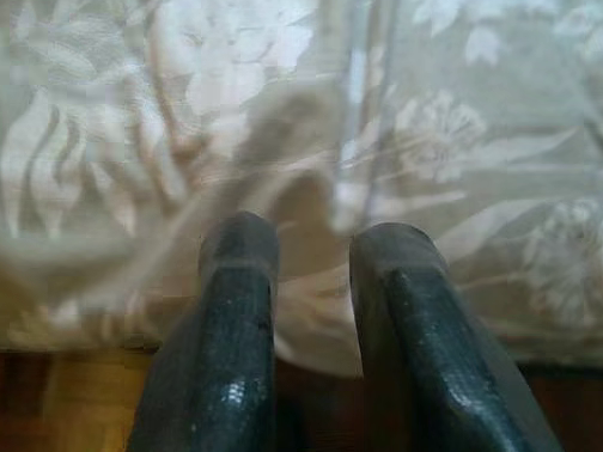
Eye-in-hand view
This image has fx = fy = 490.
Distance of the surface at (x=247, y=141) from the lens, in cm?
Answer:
27.4 cm
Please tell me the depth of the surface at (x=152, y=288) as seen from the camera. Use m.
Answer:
0.273 m
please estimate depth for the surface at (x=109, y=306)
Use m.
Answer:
0.278 m
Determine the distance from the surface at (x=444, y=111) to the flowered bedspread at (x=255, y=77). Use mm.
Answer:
117 mm
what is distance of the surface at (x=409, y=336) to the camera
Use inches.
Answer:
2.5 in
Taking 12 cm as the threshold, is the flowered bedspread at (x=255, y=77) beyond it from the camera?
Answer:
yes
